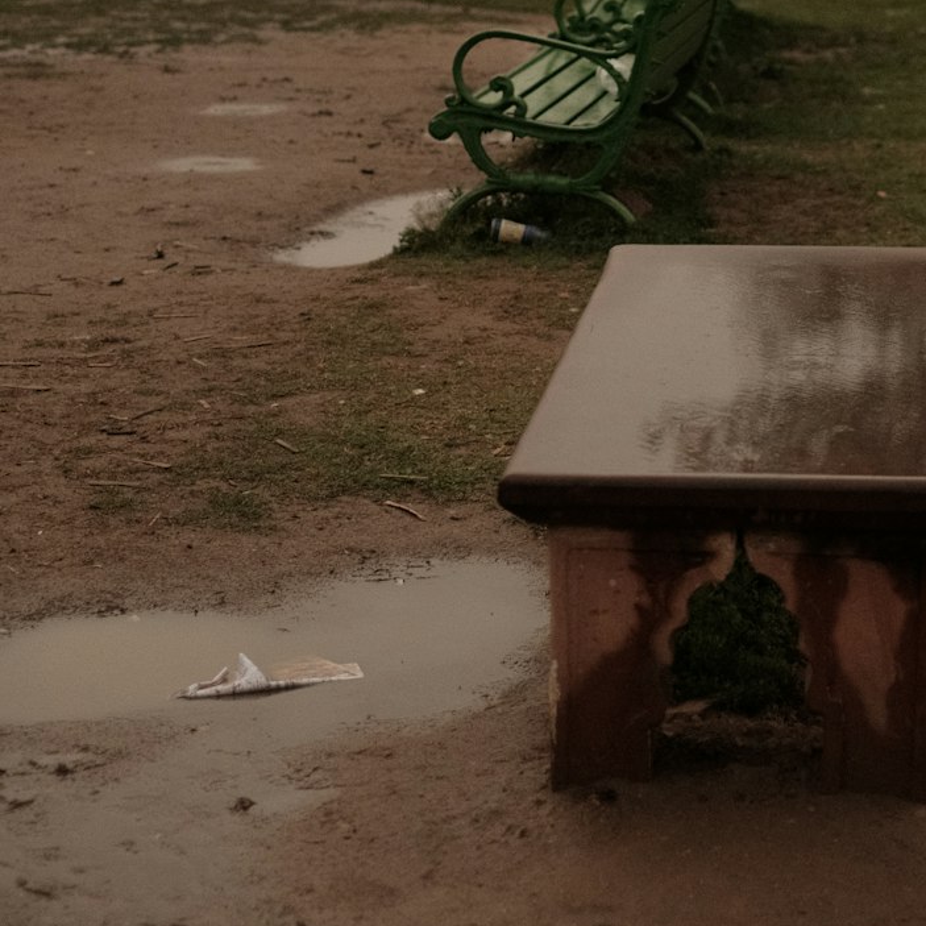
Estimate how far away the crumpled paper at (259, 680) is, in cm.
374.2
